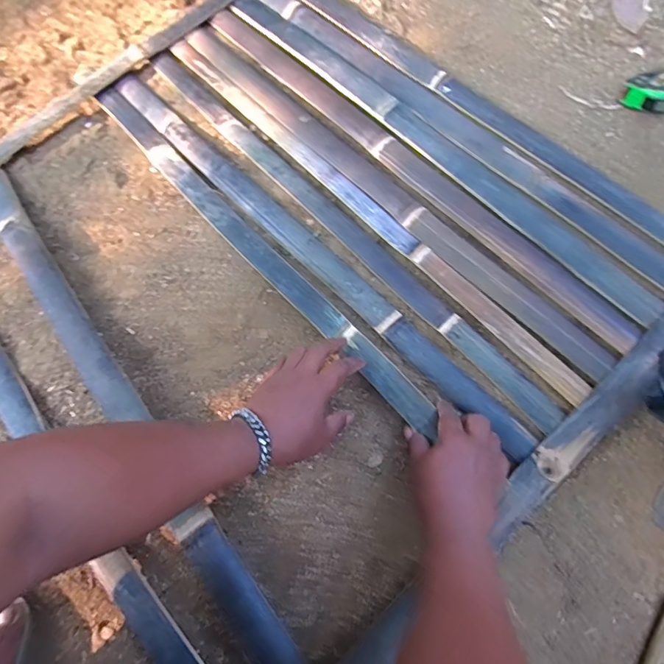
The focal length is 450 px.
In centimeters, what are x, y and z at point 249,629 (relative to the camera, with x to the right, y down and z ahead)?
(-8.2, 29.6, 45.1)

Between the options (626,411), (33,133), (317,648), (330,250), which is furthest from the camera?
(33,133)

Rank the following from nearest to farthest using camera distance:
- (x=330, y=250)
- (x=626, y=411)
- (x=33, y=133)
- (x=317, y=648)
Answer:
(x=317, y=648)
(x=626, y=411)
(x=330, y=250)
(x=33, y=133)

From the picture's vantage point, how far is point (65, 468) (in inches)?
10.36

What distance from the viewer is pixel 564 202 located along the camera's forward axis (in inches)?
25.01

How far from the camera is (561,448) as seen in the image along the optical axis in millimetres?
507

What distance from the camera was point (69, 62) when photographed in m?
0.787

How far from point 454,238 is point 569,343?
0.196 m

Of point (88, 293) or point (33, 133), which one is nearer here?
point (88, 293)

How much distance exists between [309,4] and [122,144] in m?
0.400

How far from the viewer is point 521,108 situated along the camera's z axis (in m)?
0.703

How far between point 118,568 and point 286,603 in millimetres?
185

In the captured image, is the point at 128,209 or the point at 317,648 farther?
the point at 128,209

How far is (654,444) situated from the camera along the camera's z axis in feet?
1.732

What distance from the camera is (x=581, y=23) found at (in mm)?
741

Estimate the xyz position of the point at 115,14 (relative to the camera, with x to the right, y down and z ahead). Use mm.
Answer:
(-386, -565, 807)

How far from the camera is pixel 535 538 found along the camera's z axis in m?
0.497

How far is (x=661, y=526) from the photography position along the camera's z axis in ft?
1.607

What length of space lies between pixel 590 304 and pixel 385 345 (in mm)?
267

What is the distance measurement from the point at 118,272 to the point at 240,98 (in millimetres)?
335

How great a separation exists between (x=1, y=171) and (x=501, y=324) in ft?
2.488

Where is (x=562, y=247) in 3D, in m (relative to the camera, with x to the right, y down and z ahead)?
(0.309, -0.113, 0.610)

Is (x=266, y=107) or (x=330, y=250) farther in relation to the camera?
(x=266, y=107)
